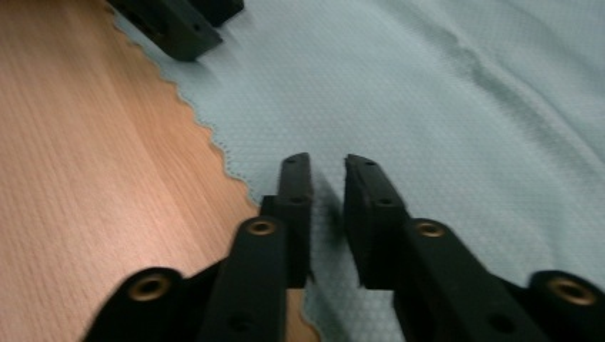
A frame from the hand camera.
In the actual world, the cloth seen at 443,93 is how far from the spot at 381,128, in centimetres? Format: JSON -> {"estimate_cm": 3.5}
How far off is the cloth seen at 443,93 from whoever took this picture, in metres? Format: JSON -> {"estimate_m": 0.139}
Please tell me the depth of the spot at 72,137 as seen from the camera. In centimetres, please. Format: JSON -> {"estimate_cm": 12.1}
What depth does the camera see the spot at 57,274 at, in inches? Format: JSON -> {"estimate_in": 4.0}
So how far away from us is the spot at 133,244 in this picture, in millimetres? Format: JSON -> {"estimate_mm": 105}
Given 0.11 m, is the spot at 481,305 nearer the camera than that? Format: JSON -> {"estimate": true}
